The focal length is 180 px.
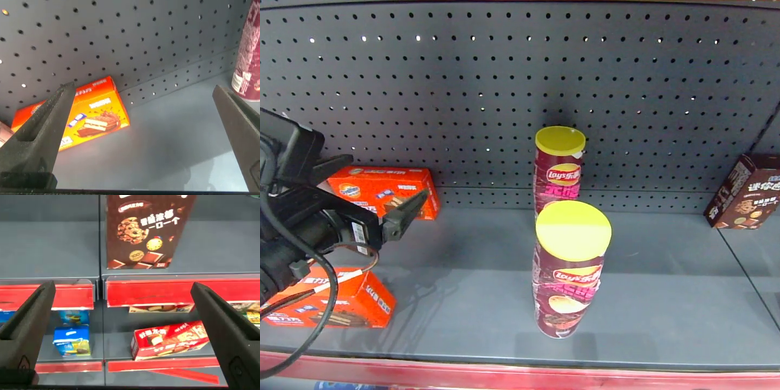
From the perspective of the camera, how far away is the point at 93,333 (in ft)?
2.058

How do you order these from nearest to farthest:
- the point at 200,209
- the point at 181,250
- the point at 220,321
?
1. the point at 220,321
2. the point at 181,250
3. the point at 200,209

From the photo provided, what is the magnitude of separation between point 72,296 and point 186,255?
18.4 centimetres

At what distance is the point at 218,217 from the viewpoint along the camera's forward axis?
357 mm

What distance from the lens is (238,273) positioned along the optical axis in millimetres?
272

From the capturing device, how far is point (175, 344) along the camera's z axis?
0.530m

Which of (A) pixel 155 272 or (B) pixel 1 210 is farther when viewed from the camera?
(B) pixel 1 210

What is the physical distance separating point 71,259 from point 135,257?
0.319 ft

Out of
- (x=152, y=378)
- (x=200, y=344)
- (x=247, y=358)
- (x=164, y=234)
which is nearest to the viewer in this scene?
(x=247, y=358)

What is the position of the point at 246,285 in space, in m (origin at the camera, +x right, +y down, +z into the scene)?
(0.170, -0.010, 0.277)

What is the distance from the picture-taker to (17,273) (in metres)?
0.235

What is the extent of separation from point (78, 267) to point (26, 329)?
0.613 feet

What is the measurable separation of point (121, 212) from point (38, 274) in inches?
5.69

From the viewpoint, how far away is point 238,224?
348 millimetres

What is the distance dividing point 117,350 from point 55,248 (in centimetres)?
43.3

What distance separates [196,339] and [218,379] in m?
0.536

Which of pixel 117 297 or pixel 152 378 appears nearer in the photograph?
pixel 117 297

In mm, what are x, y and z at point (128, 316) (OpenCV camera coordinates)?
(-7, 90, 683)

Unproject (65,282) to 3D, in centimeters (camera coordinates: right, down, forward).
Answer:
(-9.0, -1.5, 24.0)

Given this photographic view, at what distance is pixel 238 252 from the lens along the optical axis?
0.983 feet

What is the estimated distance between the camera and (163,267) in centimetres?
26.2

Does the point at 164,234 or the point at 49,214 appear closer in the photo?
the point at 164,234

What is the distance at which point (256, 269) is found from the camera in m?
0.280
